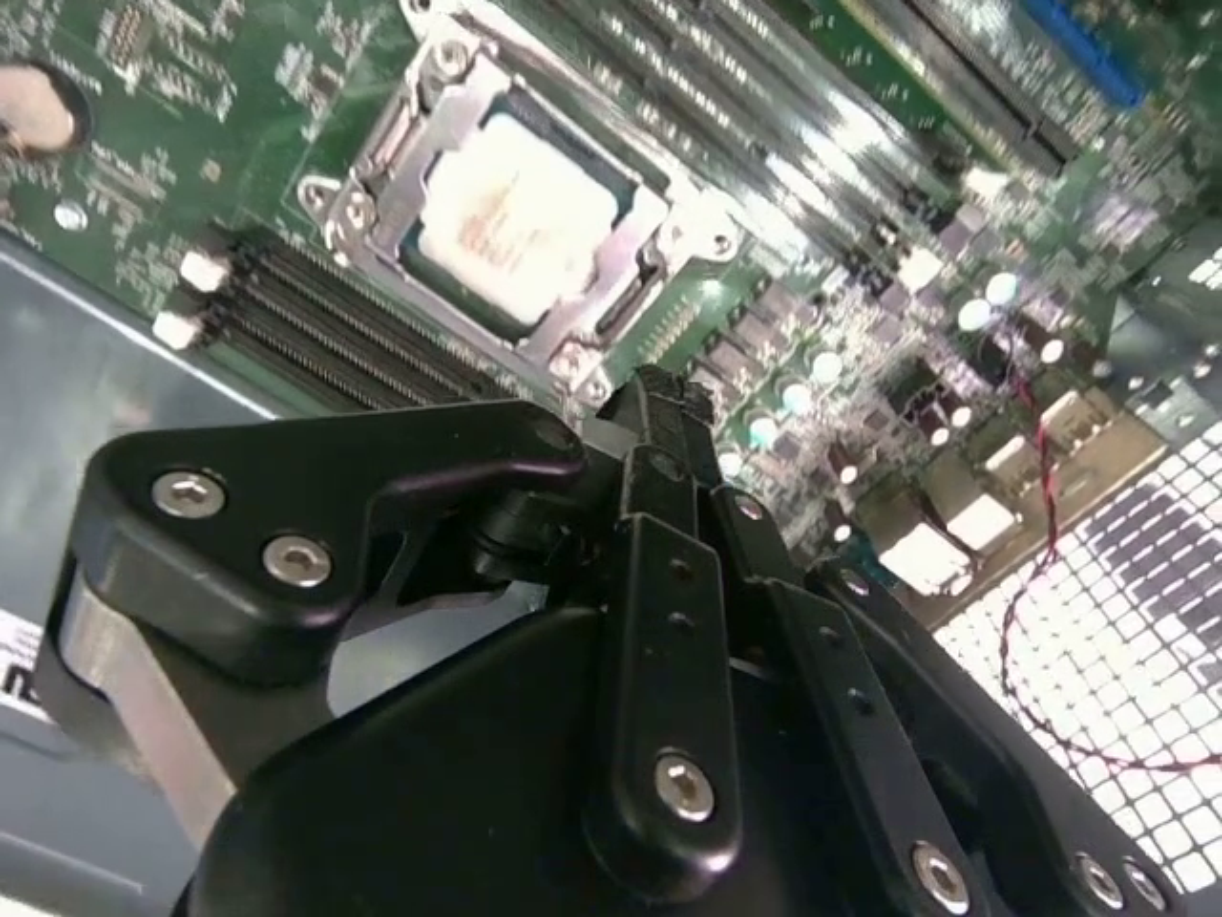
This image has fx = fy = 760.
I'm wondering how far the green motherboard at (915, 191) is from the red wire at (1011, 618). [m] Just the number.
0.114
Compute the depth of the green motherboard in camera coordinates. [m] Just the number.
0.192
